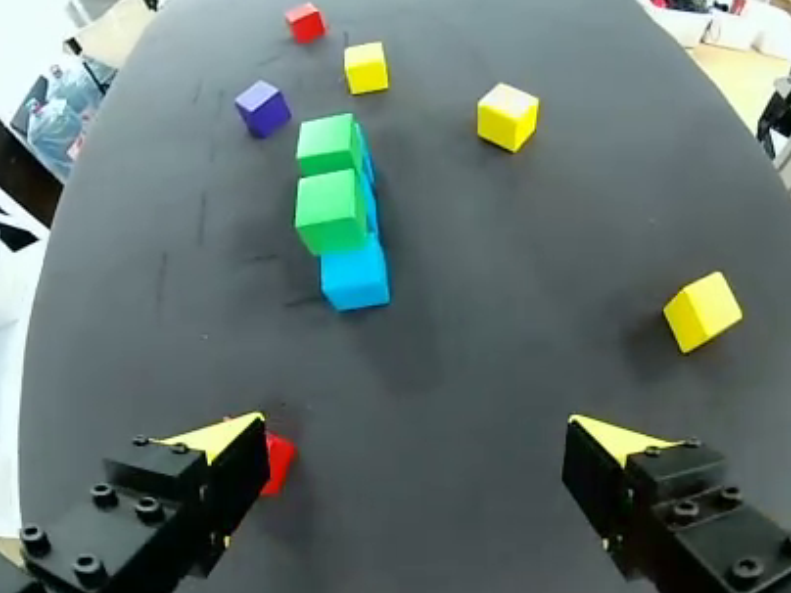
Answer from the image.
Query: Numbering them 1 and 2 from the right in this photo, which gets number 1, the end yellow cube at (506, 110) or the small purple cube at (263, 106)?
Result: the end yellow cube
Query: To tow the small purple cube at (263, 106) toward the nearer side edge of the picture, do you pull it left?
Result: yes
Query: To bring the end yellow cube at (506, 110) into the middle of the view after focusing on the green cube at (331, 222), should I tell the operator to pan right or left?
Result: right
